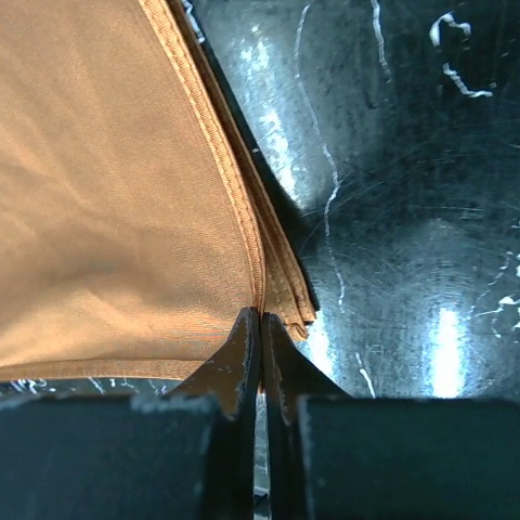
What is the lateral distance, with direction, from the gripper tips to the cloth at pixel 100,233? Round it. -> left: 0.07 m
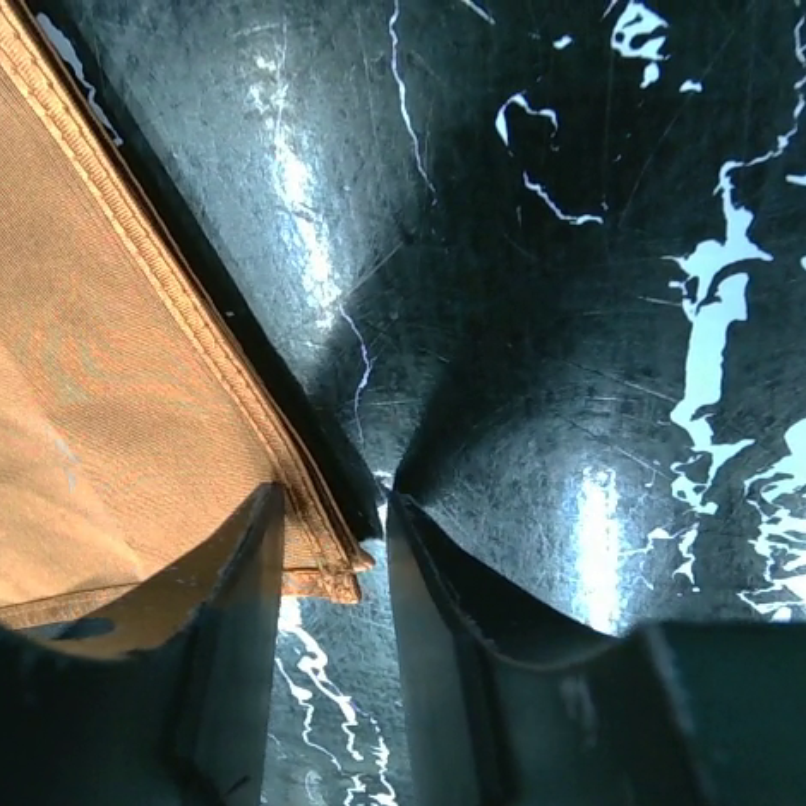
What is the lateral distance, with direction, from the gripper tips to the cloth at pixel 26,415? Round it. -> left: 0.07 m
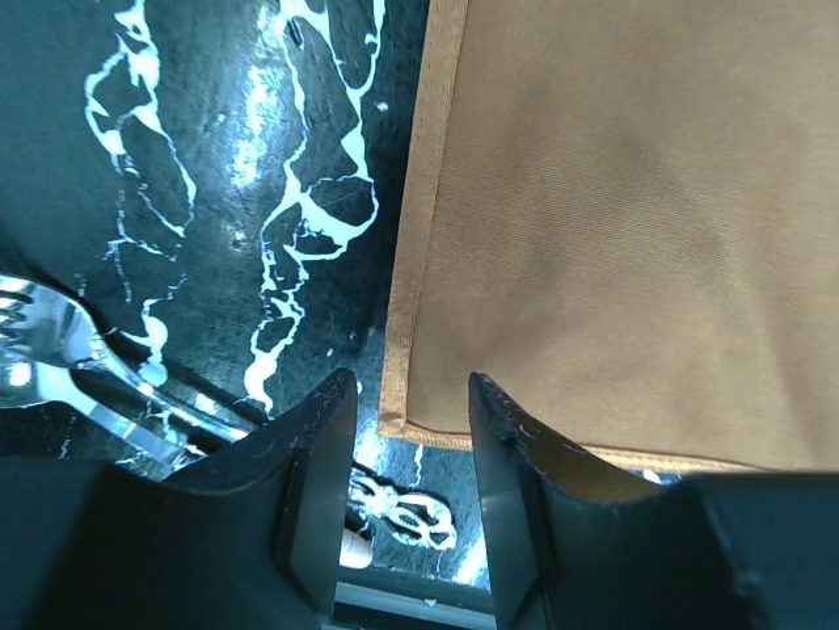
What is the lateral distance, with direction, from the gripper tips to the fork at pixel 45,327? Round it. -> left: 0.11 m
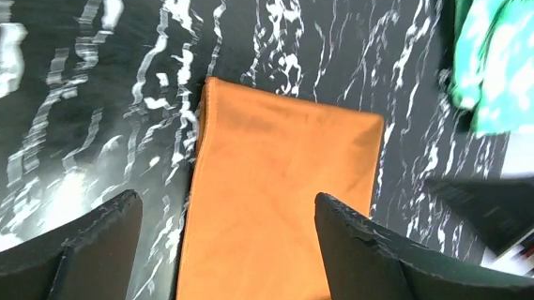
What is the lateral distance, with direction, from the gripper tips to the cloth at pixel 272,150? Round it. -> right: 0.04 m
